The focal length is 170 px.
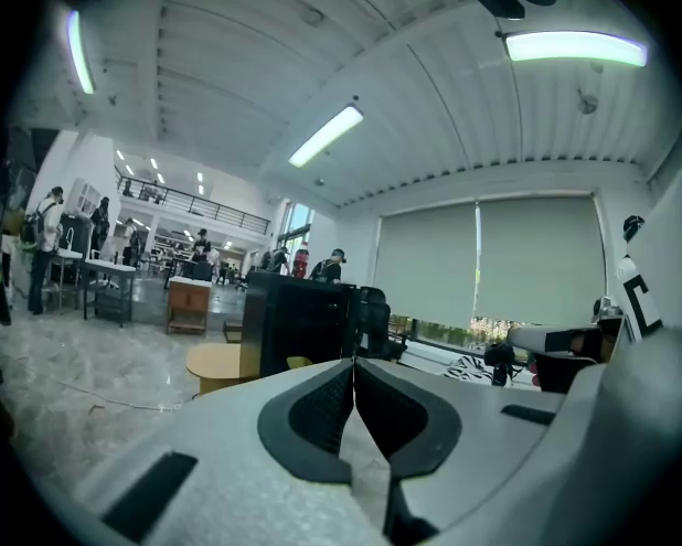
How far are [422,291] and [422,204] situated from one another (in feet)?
4.446

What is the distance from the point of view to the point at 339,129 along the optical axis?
133.5cm

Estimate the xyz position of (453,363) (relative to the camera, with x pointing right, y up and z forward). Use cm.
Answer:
(129.2, -105.4, 156.2)

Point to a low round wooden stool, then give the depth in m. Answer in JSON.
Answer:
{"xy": [220, 367], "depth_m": 0.780}

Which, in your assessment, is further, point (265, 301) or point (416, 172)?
point (416, 172)

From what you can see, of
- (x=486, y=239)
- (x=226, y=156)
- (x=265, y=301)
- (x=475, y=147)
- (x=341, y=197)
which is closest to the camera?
(x=265, y=301)

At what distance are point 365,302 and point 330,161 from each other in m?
2.148

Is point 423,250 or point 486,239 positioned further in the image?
point 423,250

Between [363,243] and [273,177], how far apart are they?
2.091 metres

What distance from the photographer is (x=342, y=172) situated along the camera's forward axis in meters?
2.514

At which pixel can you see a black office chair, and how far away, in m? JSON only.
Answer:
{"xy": [374, 322], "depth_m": 1.527}

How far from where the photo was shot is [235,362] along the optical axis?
88.6 centimetres

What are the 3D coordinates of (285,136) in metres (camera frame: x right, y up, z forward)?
(-0.728, 1.758, 1.748)

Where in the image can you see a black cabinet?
(297, 325)

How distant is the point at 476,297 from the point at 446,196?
1477 millimetres

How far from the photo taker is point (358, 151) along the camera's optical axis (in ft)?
6.537

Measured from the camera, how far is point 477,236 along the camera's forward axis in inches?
73.42

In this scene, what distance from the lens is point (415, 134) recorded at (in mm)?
1495

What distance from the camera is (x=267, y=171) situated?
2627mm

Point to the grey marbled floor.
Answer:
(67, 362)

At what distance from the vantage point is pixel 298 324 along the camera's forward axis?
64.6 centimetres

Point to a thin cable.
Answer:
(128, 405)
